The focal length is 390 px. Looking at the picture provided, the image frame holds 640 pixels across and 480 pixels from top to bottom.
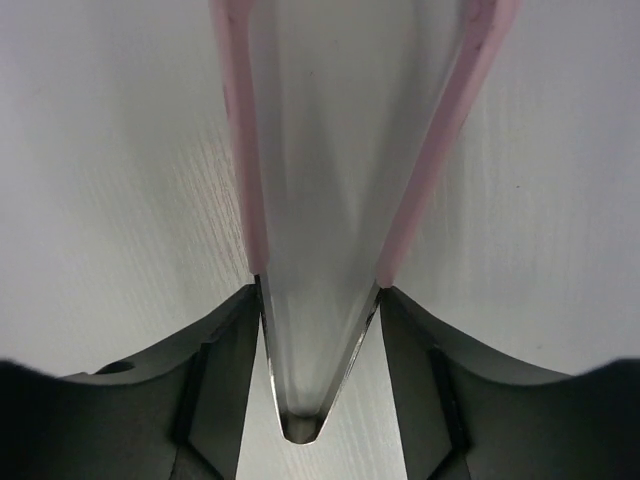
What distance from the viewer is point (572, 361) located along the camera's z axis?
0.510 ft

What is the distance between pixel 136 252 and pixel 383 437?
13.3 cm

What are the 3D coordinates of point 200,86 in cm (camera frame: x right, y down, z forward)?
(-4.0, -5.1, 12.5)

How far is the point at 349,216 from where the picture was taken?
0.139 meters

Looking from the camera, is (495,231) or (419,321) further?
(495,231)

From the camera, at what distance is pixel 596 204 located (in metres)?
0.131

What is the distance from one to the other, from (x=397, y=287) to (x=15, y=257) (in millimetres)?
150

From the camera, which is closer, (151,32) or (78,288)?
(151,32)

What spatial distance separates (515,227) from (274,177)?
86mm

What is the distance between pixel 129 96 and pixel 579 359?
0.634 ft

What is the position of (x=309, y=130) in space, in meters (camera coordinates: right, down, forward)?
(-0.005, -0.037, 0.128)

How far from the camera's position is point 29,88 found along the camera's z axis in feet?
0.422

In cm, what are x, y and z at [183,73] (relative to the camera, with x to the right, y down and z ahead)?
(-4.5, -5.4, 12.4)

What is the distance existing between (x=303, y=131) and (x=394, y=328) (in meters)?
0.071

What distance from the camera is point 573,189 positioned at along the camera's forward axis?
130mm

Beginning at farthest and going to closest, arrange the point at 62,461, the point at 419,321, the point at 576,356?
1. the point at 576,356
2. the point at 419,321
3. the point at 62,461

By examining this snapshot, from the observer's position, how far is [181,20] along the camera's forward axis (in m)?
0.118

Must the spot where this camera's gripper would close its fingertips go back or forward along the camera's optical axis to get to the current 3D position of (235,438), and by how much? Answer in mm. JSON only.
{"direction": "back", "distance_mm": 36}

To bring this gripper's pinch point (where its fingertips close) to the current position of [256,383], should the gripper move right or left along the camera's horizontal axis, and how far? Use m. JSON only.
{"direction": "left", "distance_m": 0.028}

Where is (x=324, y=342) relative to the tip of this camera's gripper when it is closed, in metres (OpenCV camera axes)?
(0.002, 0.020, 0.010)

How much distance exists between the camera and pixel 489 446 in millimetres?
60

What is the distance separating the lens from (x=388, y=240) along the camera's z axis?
5.55 inches

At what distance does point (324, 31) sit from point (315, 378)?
5.15 inches

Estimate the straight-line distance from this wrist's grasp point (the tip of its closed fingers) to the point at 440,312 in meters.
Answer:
0.047

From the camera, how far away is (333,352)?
16.1cm

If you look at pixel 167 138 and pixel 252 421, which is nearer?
pixel 167 138

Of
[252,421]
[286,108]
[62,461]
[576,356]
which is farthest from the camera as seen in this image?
[252,421]
